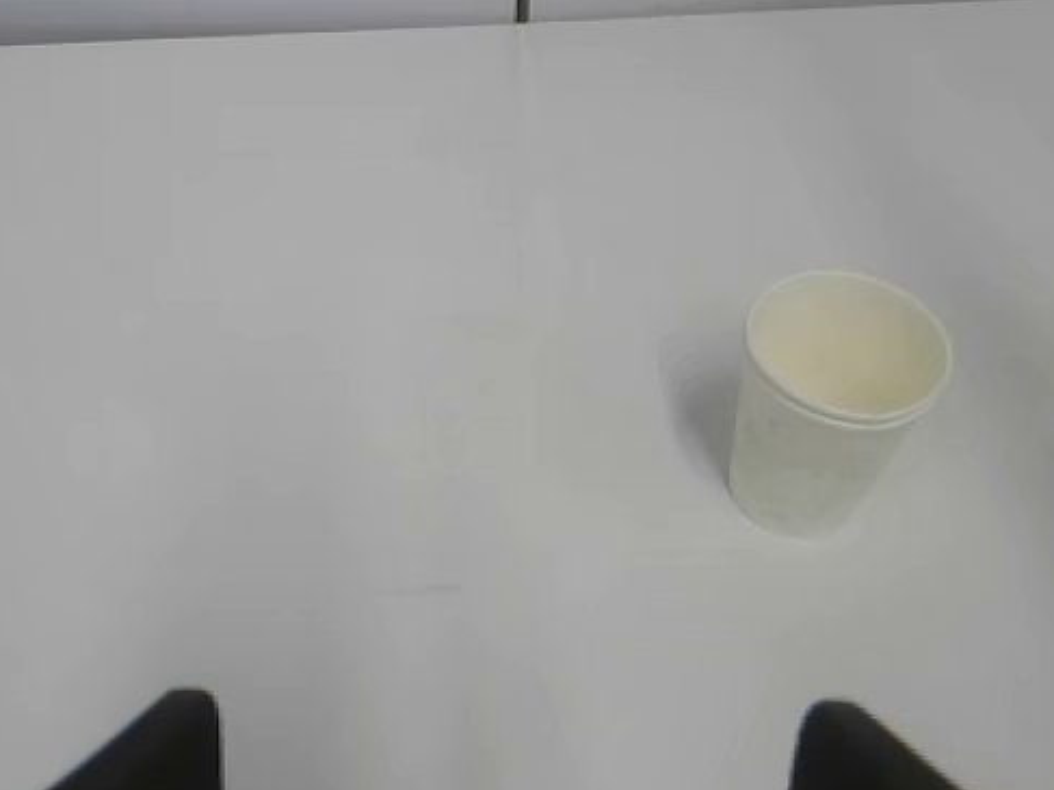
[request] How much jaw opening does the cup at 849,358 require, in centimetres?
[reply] I'd say 6.1 cm.
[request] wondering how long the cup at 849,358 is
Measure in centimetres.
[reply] It measures roughly 9.7 cm.
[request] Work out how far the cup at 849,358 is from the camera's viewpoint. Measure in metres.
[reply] Its depth is about 0.389 m.
